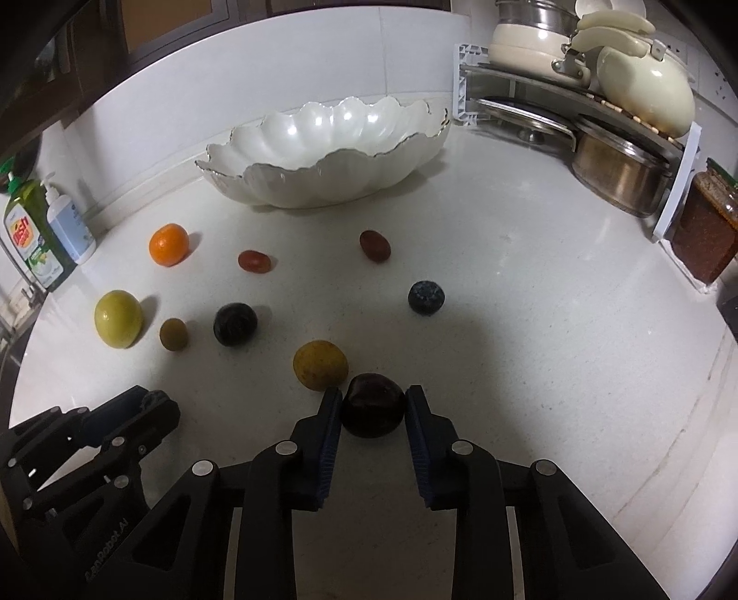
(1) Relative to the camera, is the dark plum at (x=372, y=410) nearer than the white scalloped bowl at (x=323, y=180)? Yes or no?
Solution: yes
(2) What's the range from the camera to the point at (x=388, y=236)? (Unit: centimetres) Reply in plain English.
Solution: From where the picture was taken, the point at (x=388, y=236) is about 22.1 centimetres away.
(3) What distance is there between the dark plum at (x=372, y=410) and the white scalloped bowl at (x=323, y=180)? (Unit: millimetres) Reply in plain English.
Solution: The dark plum at (x=372, y=410) and the white scalloped bowl at (x=323, y=180) are 171 millimetres apart.
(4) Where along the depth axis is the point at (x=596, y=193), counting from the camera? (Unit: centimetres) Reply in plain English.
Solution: The distance from the camera to the point at (x=596, y=193) is 26.8 centimetres.
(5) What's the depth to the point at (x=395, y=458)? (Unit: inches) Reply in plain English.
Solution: The depth of the point at (x=395, y=458) is 4.8 inches.
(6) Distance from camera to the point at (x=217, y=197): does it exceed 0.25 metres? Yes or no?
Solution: yes
